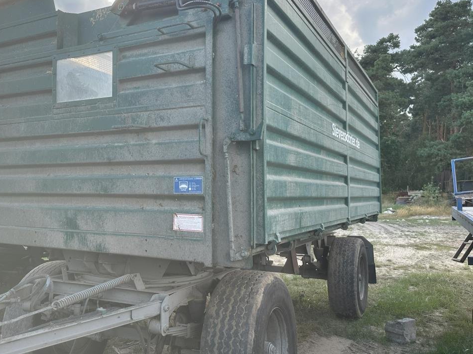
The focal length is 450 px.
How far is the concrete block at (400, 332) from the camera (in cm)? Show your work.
Endpoints: (384, 330), (416, 330)
Physical span ≈ 32.5 cm
Span in the image = 416 - 384 = 32 px
Distance = focal length × physical span / span in the image = 450 × 32.5 / 32 = 457.0 cm
